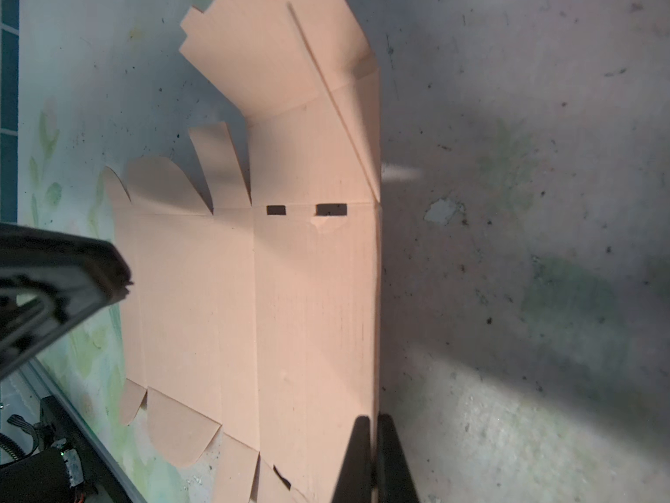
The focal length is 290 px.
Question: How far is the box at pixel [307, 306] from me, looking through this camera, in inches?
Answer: Somewhere near 5.4 in.

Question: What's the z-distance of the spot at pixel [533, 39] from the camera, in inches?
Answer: The spot at pixel [533, 39] sits about 4.1 in away.

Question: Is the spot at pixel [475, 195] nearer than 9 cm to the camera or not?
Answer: no

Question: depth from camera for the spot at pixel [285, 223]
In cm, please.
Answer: Its depth is about 14.6 cm.

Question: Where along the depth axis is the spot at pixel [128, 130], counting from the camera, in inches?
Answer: The depth is 11.0 in.

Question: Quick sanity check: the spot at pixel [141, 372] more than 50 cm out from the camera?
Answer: no

